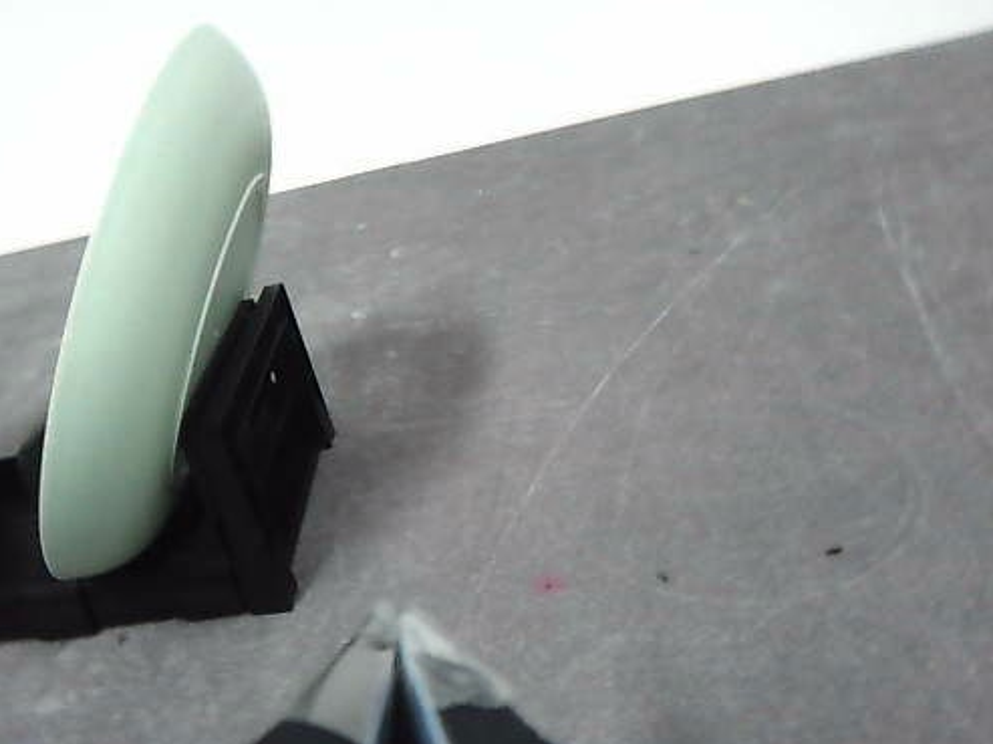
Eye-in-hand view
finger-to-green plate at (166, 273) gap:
151 millimetres
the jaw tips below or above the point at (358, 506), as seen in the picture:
below
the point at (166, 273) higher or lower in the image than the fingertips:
higher
